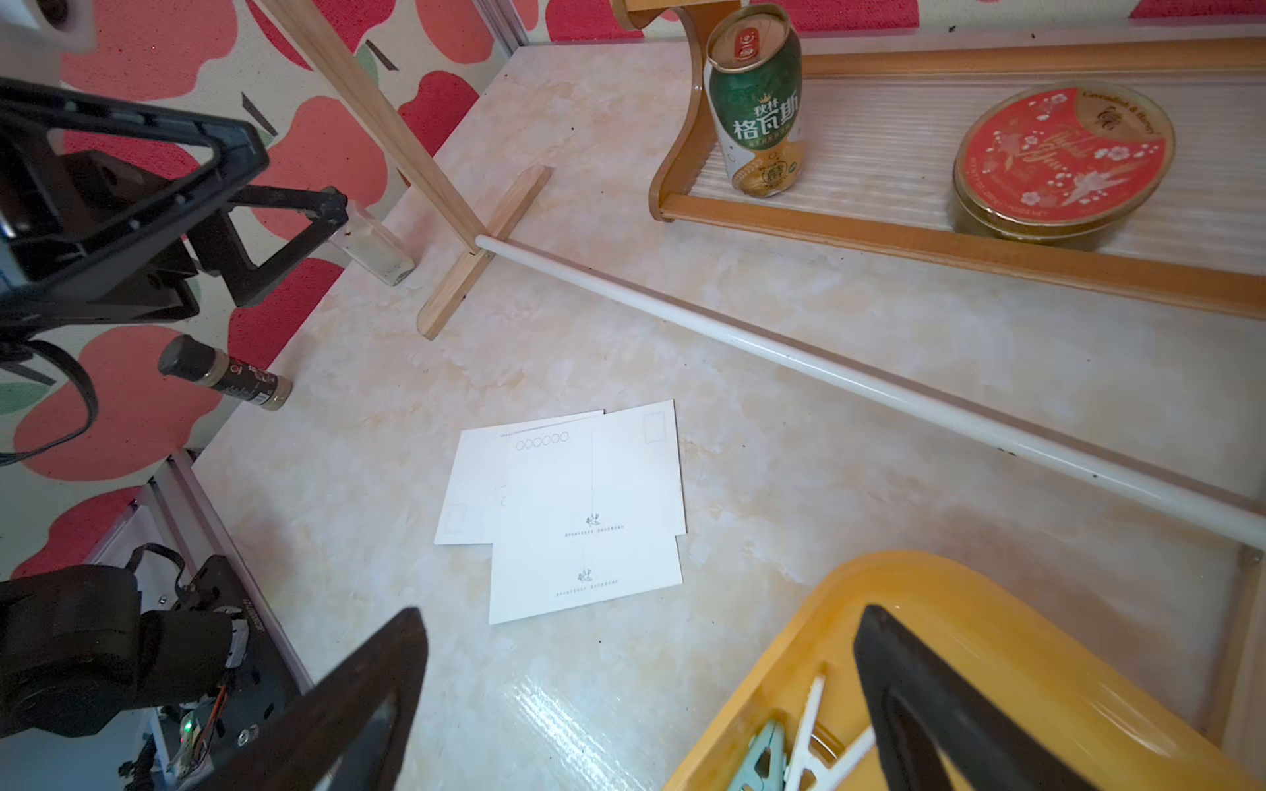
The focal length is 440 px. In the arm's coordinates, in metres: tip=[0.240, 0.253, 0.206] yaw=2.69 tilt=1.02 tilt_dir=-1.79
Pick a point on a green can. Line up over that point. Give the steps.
Green can: at (753, 75)
Spot straight below the gripper: (757, 647)
Offset right in the picture ≈ 0.049 m
Offset up in the picture ≈ 0.300 m
Picture right, in the arm's axes = (cos(yaw), sin(yaw)) = (cos(2.69), sin(2.69)) = (-0.900, 0.436)
Picture up, in the arm's axes = (-sin(yaw), cos(yaw)) = (-0.436, -0.900)
Move = offset right · picture right + offset up · picture up = 0.049 · (-0.900, 0.436) + 0.300 · (-0.436, -0.900) = (-0.175, -0.249) m
Goal = tip + move = (0.240, 0.253) + (-0.175, -0.249) = (0.065, 0.004) m
Length of the move = √((-0.175)² + (-0.249)²) = 0.304 m
Already lined up (within 0.02 m)? 0.304 ≥ 0.02, so no
